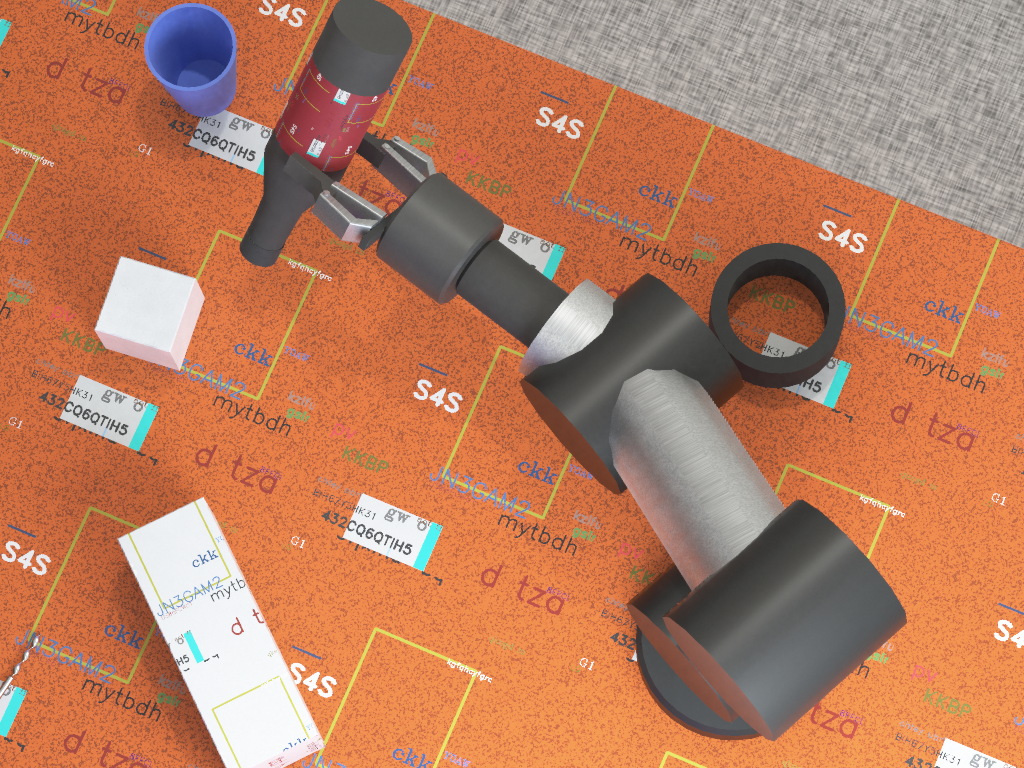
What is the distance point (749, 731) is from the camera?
2338 mm

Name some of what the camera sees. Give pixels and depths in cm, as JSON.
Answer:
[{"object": "cup", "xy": [194, 57], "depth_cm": 249.2}, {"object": "bottle", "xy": [326, 115], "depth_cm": 227.4}]

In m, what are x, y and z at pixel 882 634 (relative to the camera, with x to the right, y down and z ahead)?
(0.240, 0.162, 2.084)

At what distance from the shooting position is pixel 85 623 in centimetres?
240.2

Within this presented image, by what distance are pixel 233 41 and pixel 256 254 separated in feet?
0.534

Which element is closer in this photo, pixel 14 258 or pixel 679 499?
pixel 679 499

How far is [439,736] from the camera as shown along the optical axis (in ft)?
7.796

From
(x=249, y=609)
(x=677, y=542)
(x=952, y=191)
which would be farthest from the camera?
(x=952, y=191)

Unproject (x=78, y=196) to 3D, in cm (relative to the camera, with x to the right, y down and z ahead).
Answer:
(-33.5, -14.5, 247.9)

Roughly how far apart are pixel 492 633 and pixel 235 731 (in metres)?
0.213

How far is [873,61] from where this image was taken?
10.468 feet

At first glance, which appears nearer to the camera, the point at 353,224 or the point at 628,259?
the point at 353,224

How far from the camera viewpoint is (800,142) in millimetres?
3173

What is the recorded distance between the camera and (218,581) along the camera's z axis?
233.2 cm

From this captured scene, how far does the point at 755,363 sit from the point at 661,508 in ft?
0.826

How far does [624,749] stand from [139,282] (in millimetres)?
501

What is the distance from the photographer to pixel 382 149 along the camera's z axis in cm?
234.2

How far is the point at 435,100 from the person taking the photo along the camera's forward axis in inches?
98.02
